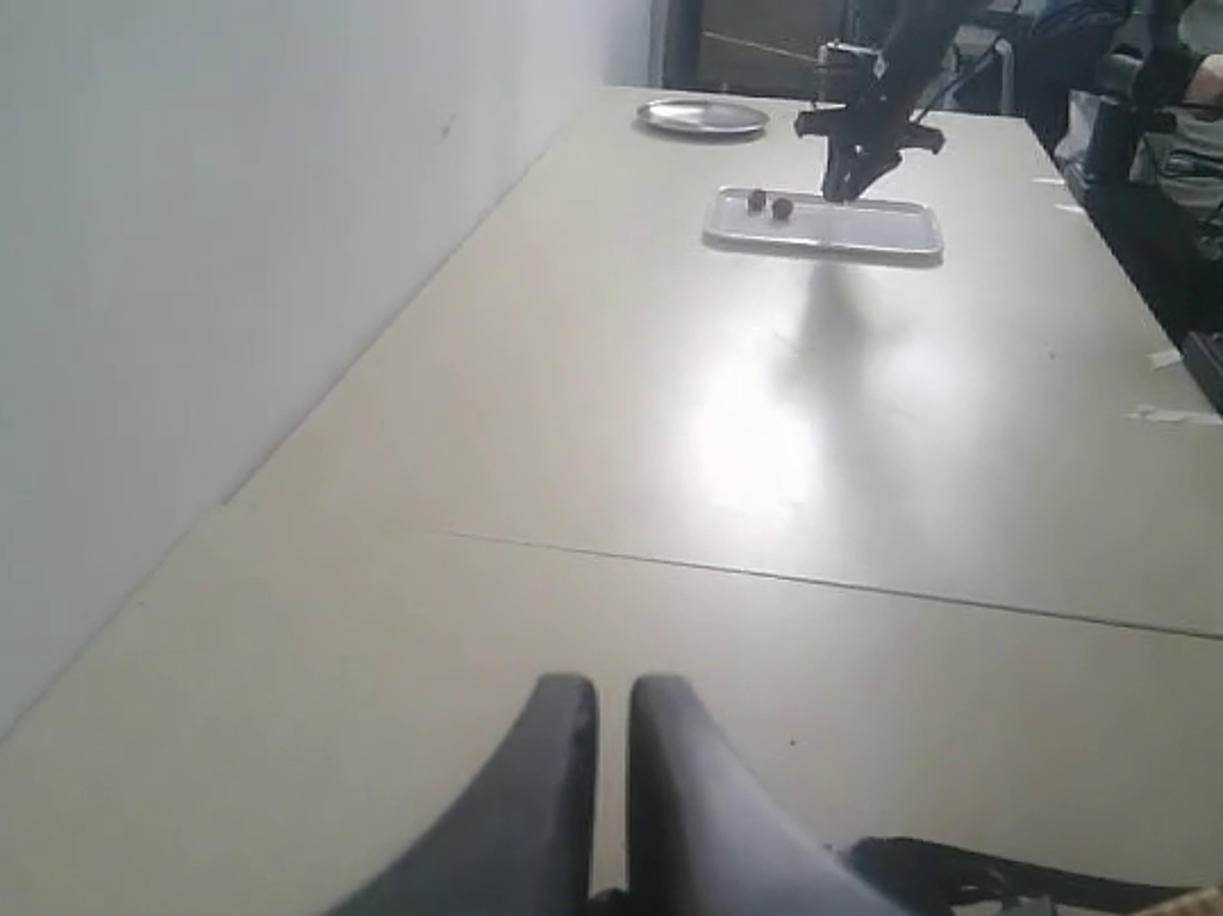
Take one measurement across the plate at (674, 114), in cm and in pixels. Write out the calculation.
Physical size ≈ 17.9 cm
Edge pixels: (639, 117), (767, 117)
Size in the image = 767 - 639 = 128 px
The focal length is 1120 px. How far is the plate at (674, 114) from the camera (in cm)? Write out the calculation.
Distance = focal length × physical size / size in the image = 1120 × 17.9 / 128 = 156.6 cm
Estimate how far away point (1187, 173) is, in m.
1.36
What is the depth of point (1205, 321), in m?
1.05
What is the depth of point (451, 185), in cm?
101.8
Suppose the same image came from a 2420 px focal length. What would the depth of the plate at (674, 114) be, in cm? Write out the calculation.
Distance = focal length × physical size / size in the image = 2420 × 17.9 / 128 = 338.4 cm
